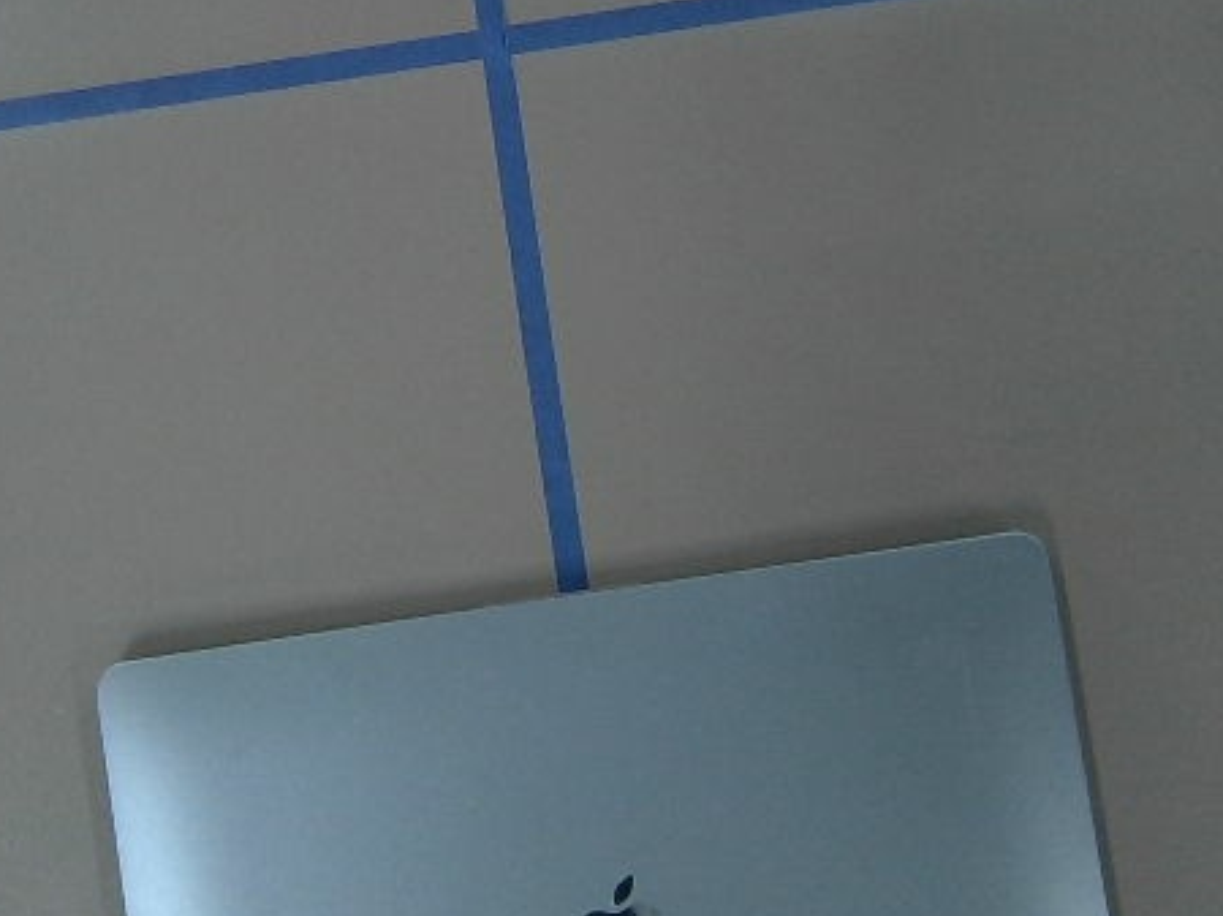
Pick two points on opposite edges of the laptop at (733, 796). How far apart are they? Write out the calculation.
Physical size ~ 30.6 cm
Endpoints: (127, 883), (1079, 747)
Apparent size = sqrt((1079 - 127)**2 + (883 - 747)**2) = 962 px
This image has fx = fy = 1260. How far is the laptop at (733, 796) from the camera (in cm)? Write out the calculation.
Depth = focal length * physical size / apparent size = 1260 * 30.6 / 962 = 40.1 cm
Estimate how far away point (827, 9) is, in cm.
41.9
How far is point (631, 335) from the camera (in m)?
0.417
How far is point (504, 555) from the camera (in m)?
0.415
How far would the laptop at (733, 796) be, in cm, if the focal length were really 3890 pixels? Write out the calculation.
Depth = focal length * physical size / apparent size = 3890 * 30.6 / 962 = 123.7 cm
